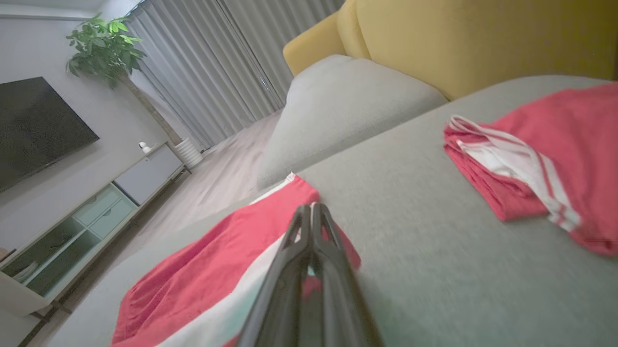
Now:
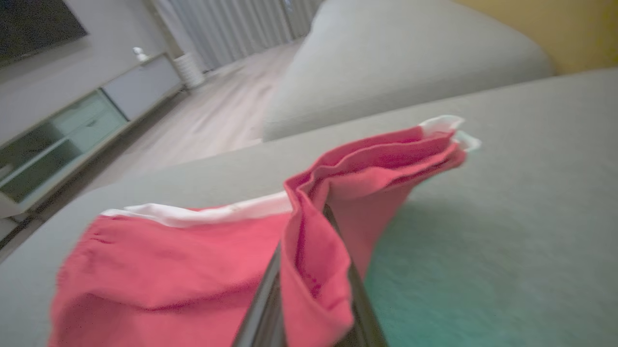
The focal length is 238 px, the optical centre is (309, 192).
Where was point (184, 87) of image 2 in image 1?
[185, 168]
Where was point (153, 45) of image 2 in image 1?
[155, 138]
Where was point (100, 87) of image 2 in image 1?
[113, 181]
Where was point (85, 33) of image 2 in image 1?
[95, 138]
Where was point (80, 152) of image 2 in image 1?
[98, 240]
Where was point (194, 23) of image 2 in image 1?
[188, 114]
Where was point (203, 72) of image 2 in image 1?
[201, 152]
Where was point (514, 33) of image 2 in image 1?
[415, 84]
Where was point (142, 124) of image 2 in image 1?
[151, 206]
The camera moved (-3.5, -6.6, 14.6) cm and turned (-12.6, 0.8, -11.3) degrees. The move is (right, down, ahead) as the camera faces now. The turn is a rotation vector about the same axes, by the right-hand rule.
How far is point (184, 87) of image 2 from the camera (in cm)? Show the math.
In image 1: (185, 168)
Lens distortion: small
Without the rotation = (185, 168) rotated by (12.6, -0.8, 11.3) degrees = (186, 86)
Shift in x = 186 - 184 = 2 px, too small to triangulate
Estimated depth ≈ 283.2 cm
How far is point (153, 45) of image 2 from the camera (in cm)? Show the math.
In image 1: (155, 138)
Lens distortion: small
Without the rotation = (155, 138) rotated by (12.6, -0.8, 11.3) degrees = (156, 45)
Shift in x = 156 - 153 = 3 px, too small to triangulate
Estimated depth ≈ 266.1 cm
